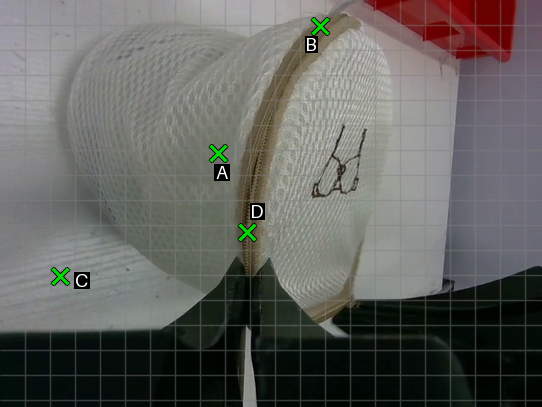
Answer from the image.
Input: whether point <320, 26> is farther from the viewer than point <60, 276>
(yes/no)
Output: no
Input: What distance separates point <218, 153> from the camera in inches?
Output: 5.2 in
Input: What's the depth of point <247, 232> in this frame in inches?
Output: 4.9 in
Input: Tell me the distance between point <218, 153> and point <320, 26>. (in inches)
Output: 2.8 in
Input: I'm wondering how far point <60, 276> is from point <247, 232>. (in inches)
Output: 5.8 in
